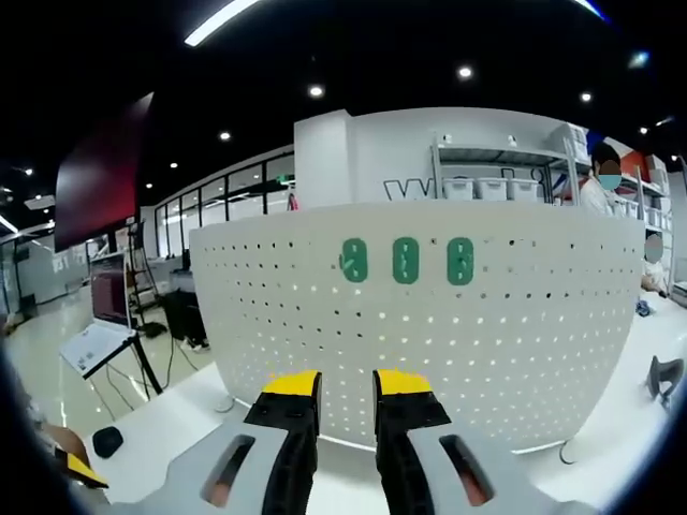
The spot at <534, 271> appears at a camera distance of 16.3 centimeters.
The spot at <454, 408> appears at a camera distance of 21.7 centimeters.
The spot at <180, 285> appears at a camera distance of 211.3 centimeters.
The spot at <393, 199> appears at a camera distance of 250.9 centimeters.
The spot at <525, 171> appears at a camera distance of 188.1 centimeters.
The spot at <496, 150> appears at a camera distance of 157.0 centimeters.
